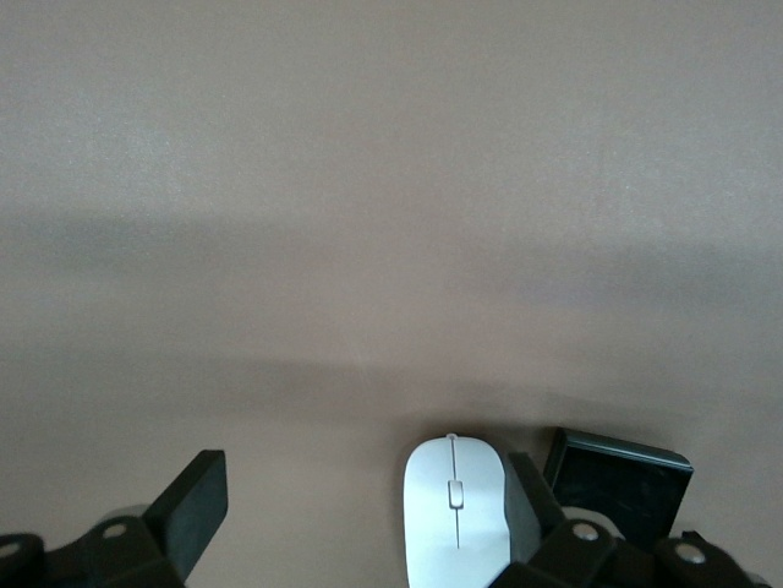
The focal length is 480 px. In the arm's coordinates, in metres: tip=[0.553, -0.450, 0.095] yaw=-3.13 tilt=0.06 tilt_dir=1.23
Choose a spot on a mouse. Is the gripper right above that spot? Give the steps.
Mouse: pixel (458, 545)
Going straight down, the gripper lands at: (380, 384)
Gap right in the picture ≈ 0.040 m
Gap up in the picture ≈ -0.081 m
Picture right, in the arm's axes = (cos(yaw), sin(yaw)) = (cos(-3.13), sin(-3.13)) = (-1.000, -0.012)
Picture up, in the arm's axes = (-sin(yaw), cos(yaw)) = (0.012, -1.000)
Move = gap right × picture right + gap up × picture up = 0.040 × (-1.000, -0.012) + (-0.081) × (0.012, -1.000) = (-0.041, 0.081) m
New position = tip + move = (0.553, -0.450) + (-0.041, 0.081) = (0.512, -0.369) m
Length of the move = √((-0.041)² + 0.081²) = 0.091 m
Lined up (within 0.02 m)? 0.091 ≥ 0.02, so no
